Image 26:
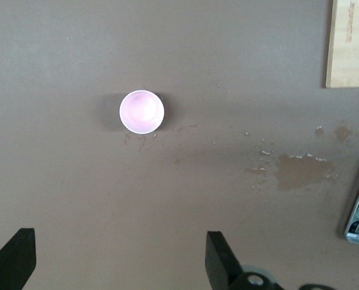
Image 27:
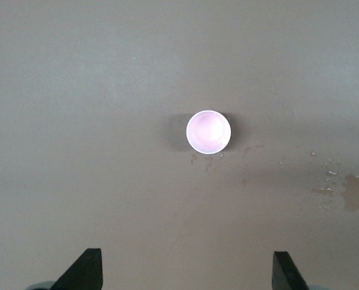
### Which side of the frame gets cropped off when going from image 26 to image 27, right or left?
right

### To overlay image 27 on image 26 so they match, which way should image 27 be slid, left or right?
left

